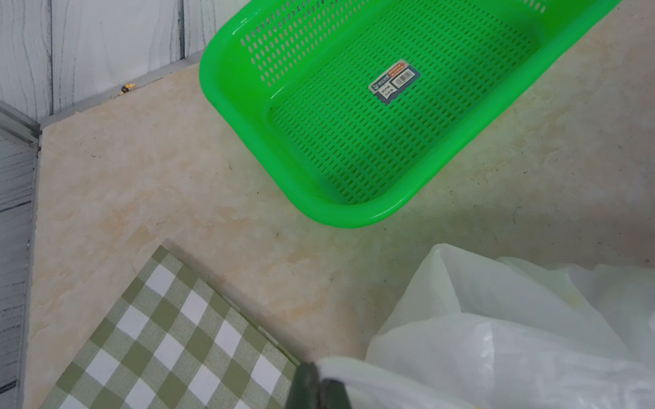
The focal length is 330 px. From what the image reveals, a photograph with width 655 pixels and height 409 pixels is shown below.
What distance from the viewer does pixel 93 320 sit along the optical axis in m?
0.341

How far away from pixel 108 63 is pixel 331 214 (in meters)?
0.398

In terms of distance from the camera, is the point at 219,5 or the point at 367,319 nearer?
the point at 367,319

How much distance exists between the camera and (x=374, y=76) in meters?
0.387

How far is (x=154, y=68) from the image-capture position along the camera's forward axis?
45.2 centimetres

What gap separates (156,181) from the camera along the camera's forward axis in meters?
0.392

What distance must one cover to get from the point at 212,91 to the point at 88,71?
10.01 inches

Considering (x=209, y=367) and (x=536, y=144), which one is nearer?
(x=209, y=367)

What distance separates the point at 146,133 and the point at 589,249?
50.2 centimetres

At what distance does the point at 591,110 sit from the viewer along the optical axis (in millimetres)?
336

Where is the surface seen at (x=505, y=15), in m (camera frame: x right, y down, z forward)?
(0.206, -0.206, 0.384)

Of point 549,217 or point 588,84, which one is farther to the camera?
point 588,84

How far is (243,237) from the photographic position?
13.85 inches

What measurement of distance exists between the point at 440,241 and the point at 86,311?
382mm

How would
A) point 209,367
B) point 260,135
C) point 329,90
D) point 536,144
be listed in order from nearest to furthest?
point 260,135 < point 209,367 < point 536,144 < point 329,90

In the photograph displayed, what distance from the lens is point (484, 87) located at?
36.2 centimetres

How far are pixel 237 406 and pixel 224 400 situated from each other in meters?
0.013

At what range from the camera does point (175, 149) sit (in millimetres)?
404

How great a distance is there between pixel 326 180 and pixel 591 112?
0.268 m

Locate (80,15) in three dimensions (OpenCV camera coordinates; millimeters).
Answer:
(-297, -213, 363)

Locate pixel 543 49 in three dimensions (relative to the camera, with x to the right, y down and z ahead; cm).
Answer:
(16.7, -11.4, 26.0)

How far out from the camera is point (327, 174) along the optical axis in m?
0.355

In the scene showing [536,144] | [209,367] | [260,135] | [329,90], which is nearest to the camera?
[260,135]
